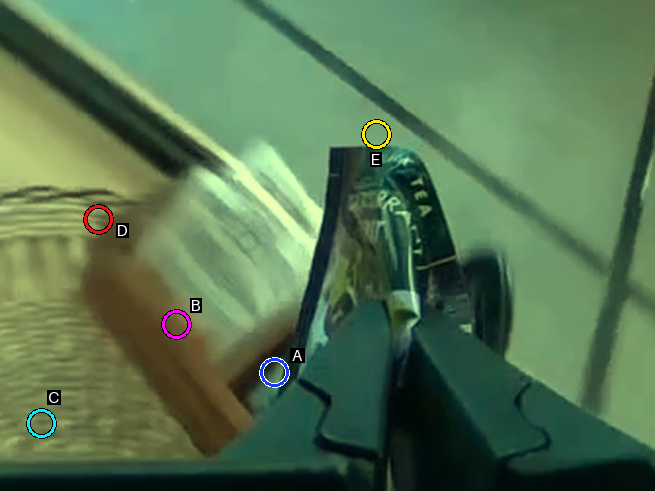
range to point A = 28.9 centimeters
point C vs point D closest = point C
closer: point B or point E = point B
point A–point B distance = 4.8 centimeters
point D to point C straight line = 10.8 centimeters
